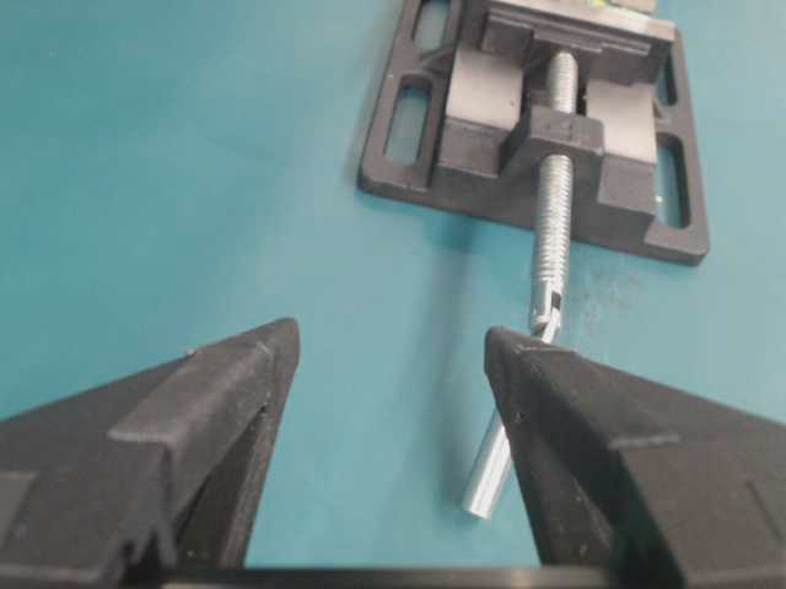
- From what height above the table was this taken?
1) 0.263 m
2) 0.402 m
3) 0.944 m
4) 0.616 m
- 1
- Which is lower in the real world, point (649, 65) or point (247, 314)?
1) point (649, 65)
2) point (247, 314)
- 2
